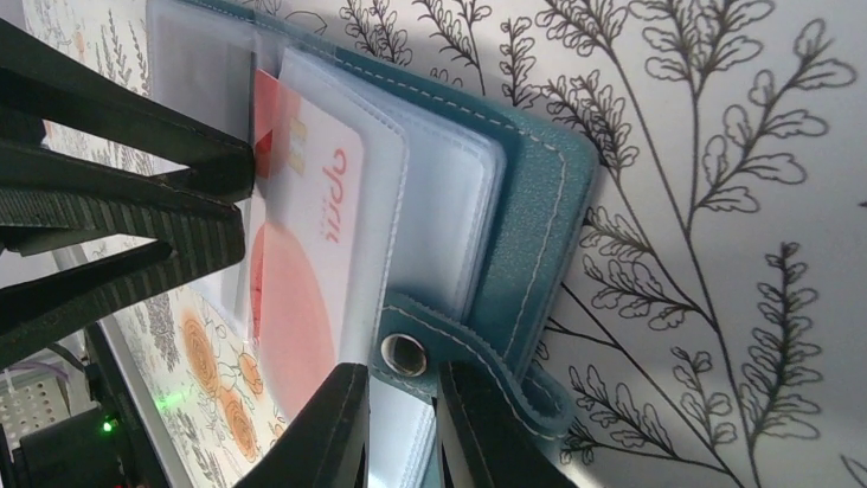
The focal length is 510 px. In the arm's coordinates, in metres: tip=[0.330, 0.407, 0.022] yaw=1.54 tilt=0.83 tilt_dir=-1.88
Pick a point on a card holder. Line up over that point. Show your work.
Card holder: pixel (487, 334)
Going straight down, the gripper lands at: (416, 385)
Error right in the picture: about 0.012 m
Error up in the picture: about 0.012 m
Picture right, in the arm's axes = (cos(yaw), sin(yaw)) = (cos(1.54), sin(1.54)) = (0.031, 1.000)
Picture up, in the arm's axes = (-sin(yaw), cos(yaw)) = (-1.000, 0.031)
Move = error right * picture right + error up * picture up = 0.012 * (0.031, 1.000) + 0.012 * (-1.000, 0.031) = (-0.012, 0.012) m
New position = tip + move = (0.330, 0.407) + (-0.012, 0.012) = (0.318, 0.419) m
Length of the move = sqrt((-0.012)^2 + 0.012^2) = 0.017 m
Lined up before the move (within 0.02 m)? 0.017 < 0.02, so yes
